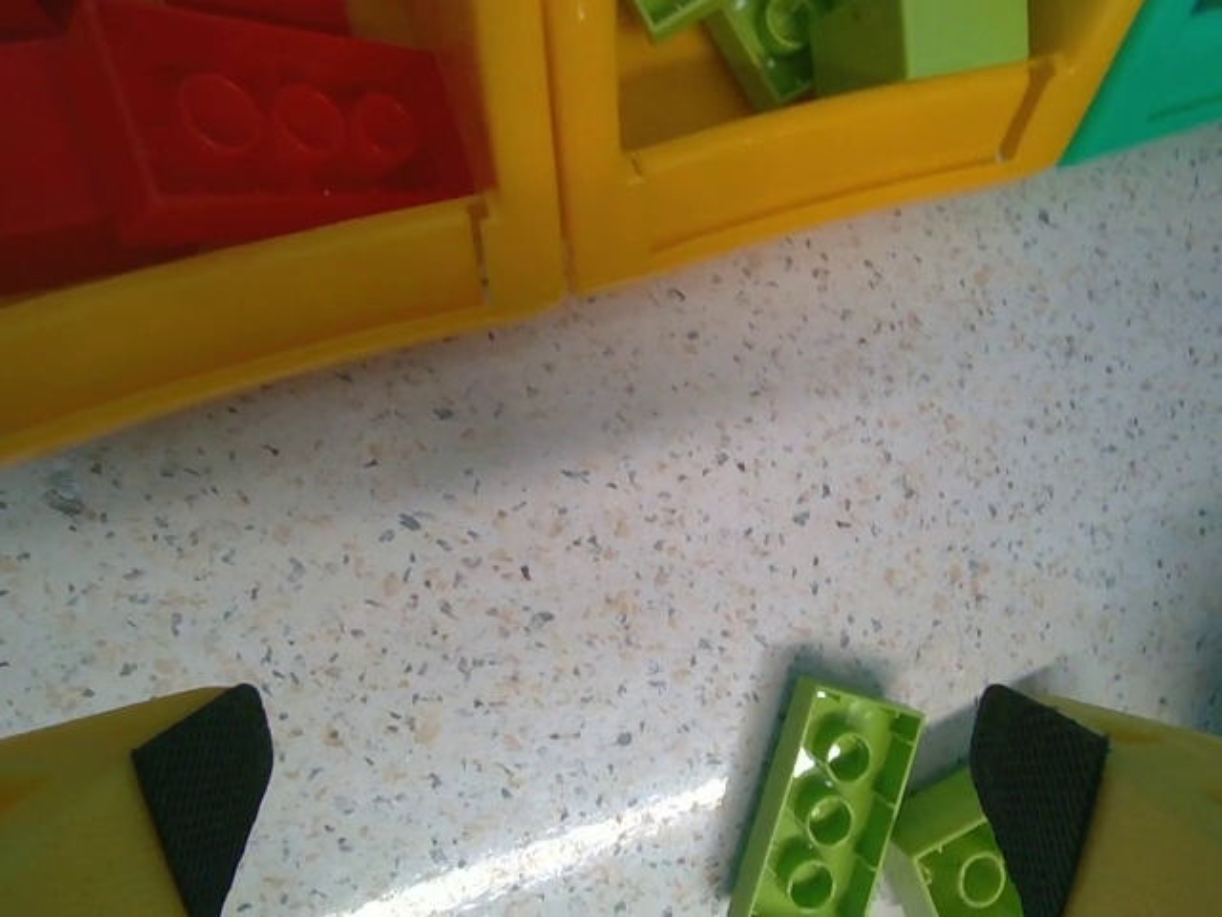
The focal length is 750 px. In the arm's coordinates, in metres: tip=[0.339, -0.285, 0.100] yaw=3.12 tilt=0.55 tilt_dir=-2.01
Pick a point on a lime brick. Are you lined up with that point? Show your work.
Lime brick: pixel (831, 812)
Where the gripper would land: (535, 609)
Gap right in the image ≈ 0.073 m
Gap up in the image ≈ -0.052 m
Image right, in the arm's axes = (cos(yaw), sin(yaw)) = (cos(3.12), sin(3.12)) = (-1.000, 0.022)
Image up, in the arm's axes = (-sin(yaw), cos(yaw)) = (-0.022, -1.000)
Move = gap right · image right + gap up · image up = 0.073 · (-1.000, 0.022) + (-0.052) · (-0.022, -1.000) = (-0.072, 0.054) m
Goal = tip + move = (0.339, -0.285) + (-0.072, 0.054) = (0.267, -0.231) m
Length of the move = √((-0.072)² + 0.054²) = 0.090 m
Lined up (within 0.02 m)? 0.090 ≥ 0.02, so no
